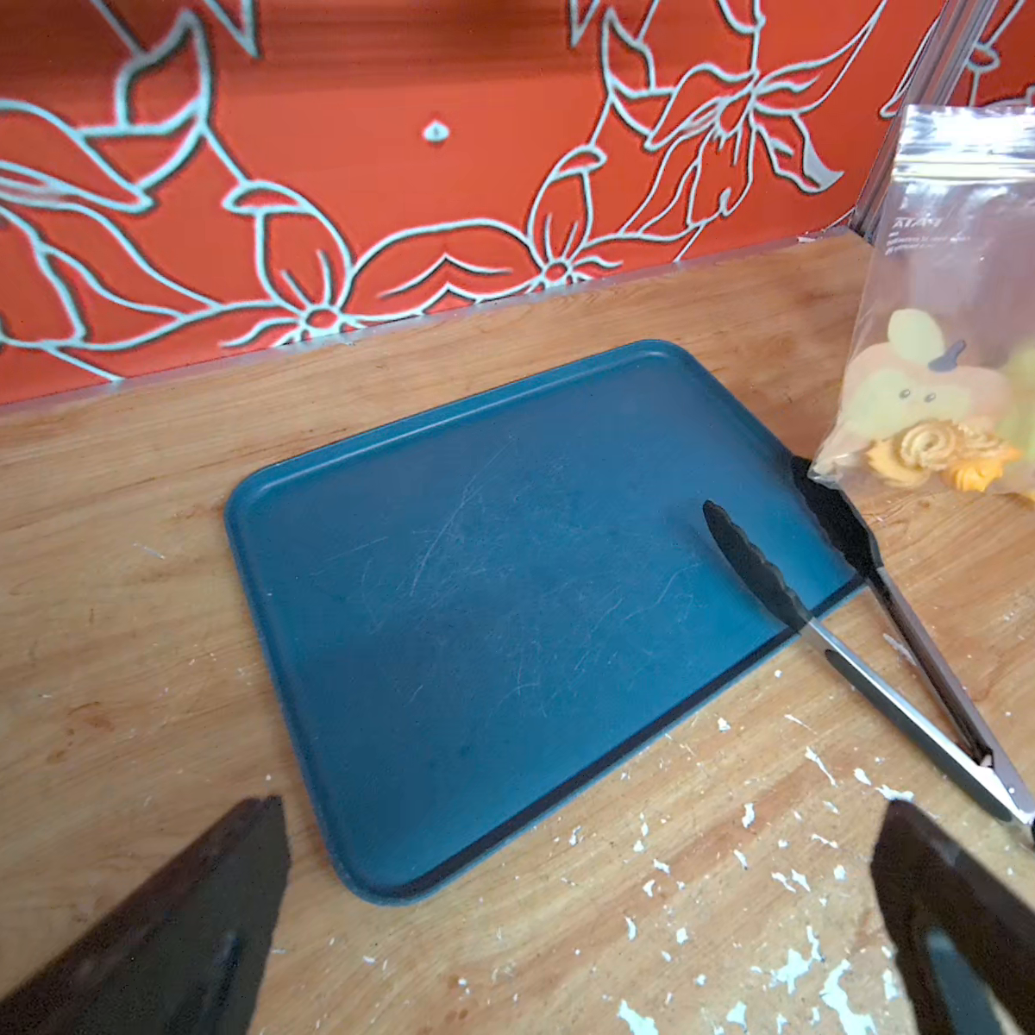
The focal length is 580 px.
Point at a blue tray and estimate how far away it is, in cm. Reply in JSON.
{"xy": [498, 601], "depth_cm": 35.6}
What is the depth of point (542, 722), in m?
0.315
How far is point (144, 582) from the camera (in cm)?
34.0
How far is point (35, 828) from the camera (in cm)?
26.4
